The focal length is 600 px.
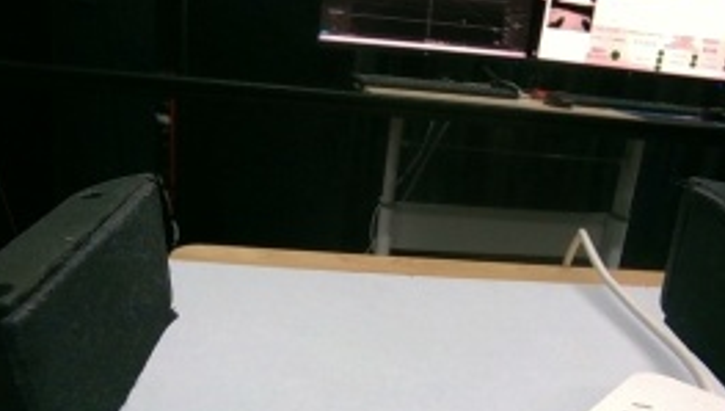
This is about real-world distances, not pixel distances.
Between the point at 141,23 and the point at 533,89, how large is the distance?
3.557 ft

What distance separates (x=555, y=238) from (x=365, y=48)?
2.950 feet

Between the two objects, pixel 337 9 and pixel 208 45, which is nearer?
pixel 337 9

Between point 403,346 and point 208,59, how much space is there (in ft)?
5.993

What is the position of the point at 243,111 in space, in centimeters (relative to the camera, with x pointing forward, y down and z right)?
(202.4, -31.2, -39.5)

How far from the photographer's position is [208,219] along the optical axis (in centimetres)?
210.6

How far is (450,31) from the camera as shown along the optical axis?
174.0cm

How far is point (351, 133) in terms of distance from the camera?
2027mm

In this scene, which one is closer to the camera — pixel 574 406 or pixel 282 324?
pixel 574 406

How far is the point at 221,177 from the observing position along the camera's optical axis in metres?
2.076

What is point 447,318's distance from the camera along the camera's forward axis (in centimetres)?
40.3

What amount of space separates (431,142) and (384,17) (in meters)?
0.579

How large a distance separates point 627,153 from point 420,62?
0.729 m

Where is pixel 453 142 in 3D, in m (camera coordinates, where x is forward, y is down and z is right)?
(2.201, -0.231, 0.334)

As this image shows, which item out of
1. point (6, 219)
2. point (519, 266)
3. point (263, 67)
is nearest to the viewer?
point (519, 266)

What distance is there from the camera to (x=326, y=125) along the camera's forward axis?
200.7 cm

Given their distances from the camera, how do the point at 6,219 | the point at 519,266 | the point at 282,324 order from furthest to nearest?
the point at 6,219 → the point at 519,266 → the point at 282,324

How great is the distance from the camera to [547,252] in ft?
6.631

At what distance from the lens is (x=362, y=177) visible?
2056mm

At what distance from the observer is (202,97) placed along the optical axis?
3.819 feet

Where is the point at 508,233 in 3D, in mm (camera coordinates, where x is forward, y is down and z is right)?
(1991, 93, 488)

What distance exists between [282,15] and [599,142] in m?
1.217
